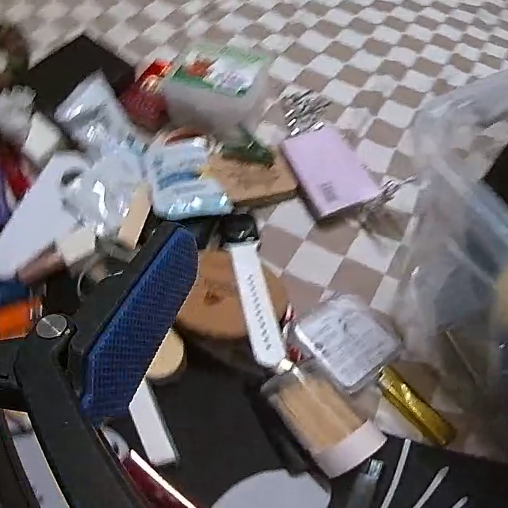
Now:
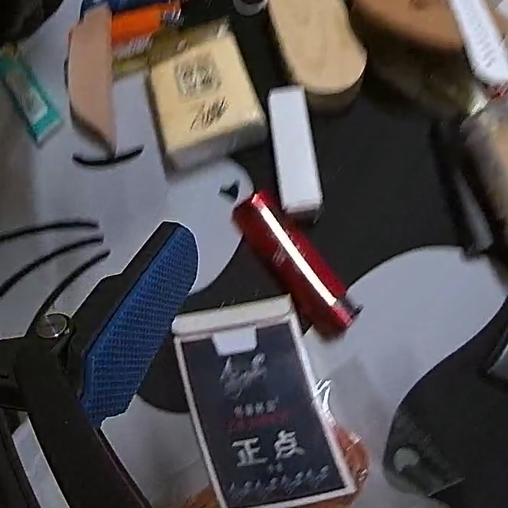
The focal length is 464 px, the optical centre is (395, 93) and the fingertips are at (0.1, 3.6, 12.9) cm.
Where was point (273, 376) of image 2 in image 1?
out of view
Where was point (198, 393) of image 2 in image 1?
out of view
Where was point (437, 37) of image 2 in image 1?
[226, 332]
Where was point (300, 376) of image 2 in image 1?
out of view
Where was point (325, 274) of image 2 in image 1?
[193, 500]
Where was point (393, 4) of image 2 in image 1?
[192, 304]
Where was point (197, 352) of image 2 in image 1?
out of view
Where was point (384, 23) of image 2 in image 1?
[184, 323]
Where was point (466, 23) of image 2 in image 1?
[249, 311]
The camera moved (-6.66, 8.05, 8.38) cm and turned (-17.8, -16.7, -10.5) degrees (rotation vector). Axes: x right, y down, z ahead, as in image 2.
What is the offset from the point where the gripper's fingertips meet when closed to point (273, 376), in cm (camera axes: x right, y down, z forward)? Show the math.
Same point in image 1: out of view, so can't triangulate
Depth ≈ 16.6 cm
Right of the camera ≈ -5.2 cm
Down from the camera ≈ 12.1 cm
Offset = (right, down, depth) − fingertips = (-5.2, 12.1, 16.6) − (0.1, 3.6, 12.9) = (-5.3, 8.5, 3.7) cm
Is that point where the fingertips would close? no
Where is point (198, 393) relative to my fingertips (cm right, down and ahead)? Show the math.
Same point in image 1: out of view, so can't triangulate
Depth ≈ 15.5 cm
Right of the camera ≈ -8.5 cm
Down from the camera ≈ 12.9 cm
Offset = (right, down, depth) − fingertips = (-8.5, 12.9, 15.5) − (0.1, 3.6, 12.9) = (-8.6, 9.3, 2.6) cm
Is that point where the fingertips would close? no
